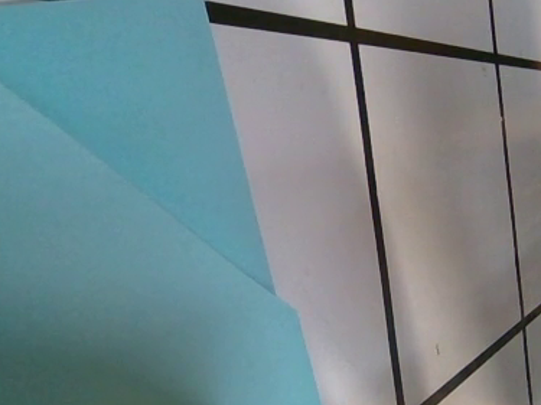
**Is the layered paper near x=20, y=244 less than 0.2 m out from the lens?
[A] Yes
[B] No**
A

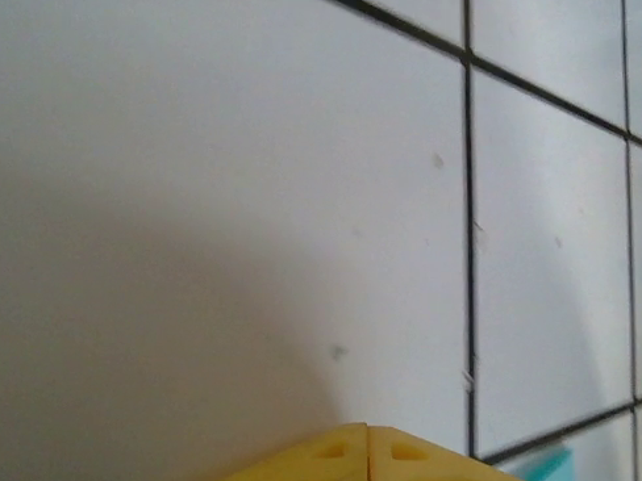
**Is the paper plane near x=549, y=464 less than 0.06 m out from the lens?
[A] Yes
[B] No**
B

